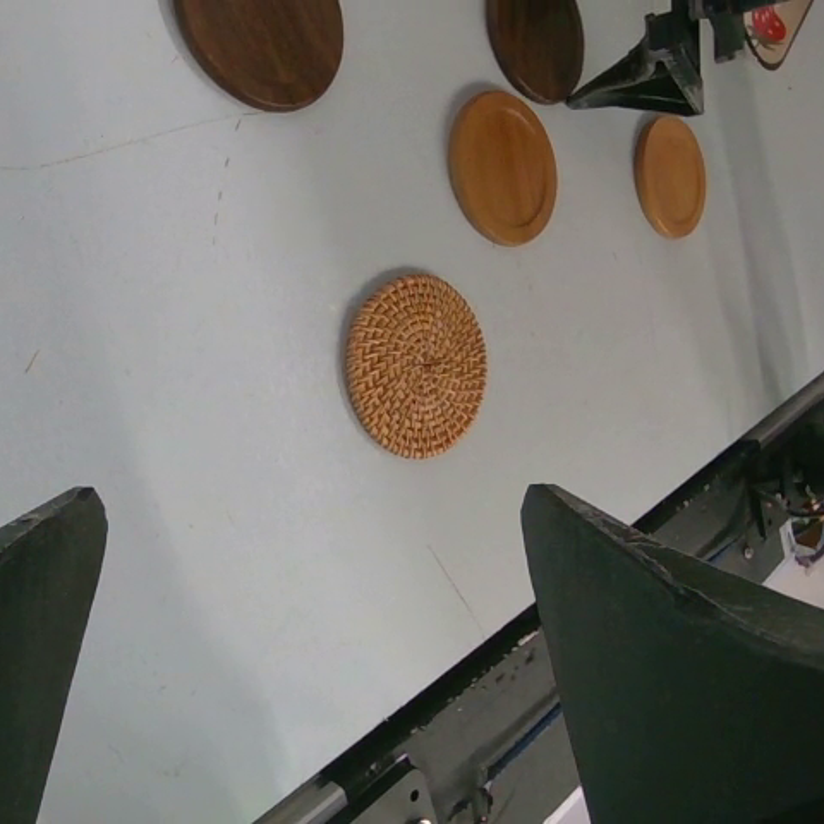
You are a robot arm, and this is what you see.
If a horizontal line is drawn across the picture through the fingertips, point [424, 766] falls below it.
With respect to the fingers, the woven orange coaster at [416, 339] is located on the right.
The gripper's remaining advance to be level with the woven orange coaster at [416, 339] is 0.202 metres.
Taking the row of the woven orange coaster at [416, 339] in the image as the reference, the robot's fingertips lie below it.
